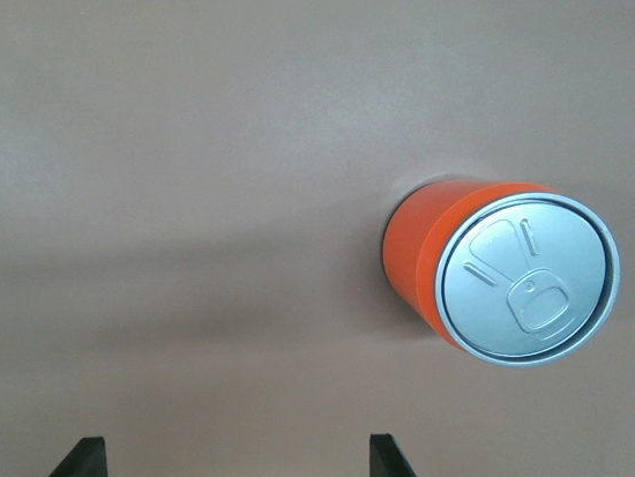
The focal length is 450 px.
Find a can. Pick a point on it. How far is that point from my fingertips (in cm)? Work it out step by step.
Where the fingertips would meet: at (239, 441), depth ~ 16.4 cm
Can: at (508, 266), depth ~ 40.2 cm
Forward = object depth - fingertip depth = 40.2 - 16.4 = 23.8 cm
Right of the fingertips ~ 22.8 cm
Down from the fingertips ~ -7.1 cm
Total distance = sqrt(forward**2 + right**2 + down**2) = sqrt(23.8**2 + 22.8**2 + (-7.1)**2) = 33.7 cm
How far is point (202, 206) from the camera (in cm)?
60.9
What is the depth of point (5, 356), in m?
0.679
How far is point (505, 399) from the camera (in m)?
0.650
